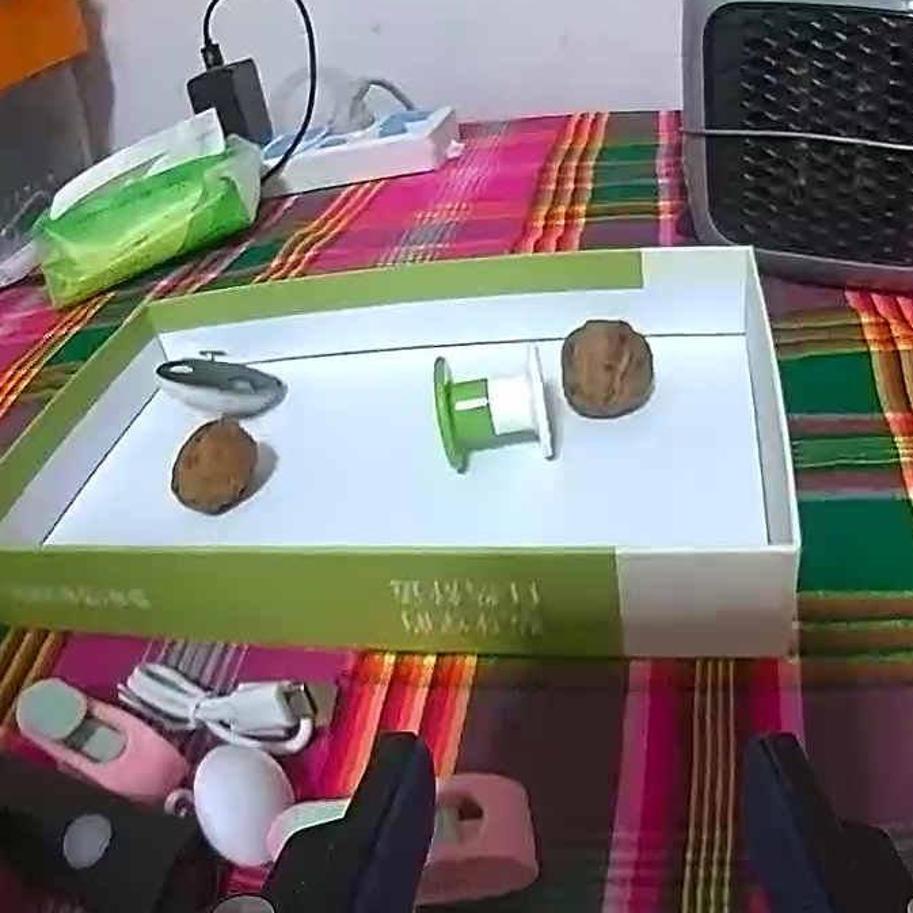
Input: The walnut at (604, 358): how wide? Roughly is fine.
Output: 1 inch
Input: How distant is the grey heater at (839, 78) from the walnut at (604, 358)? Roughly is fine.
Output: 5 inches
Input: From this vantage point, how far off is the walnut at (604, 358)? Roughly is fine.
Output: 10 inches
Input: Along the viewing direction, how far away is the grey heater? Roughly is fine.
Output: 10 inches
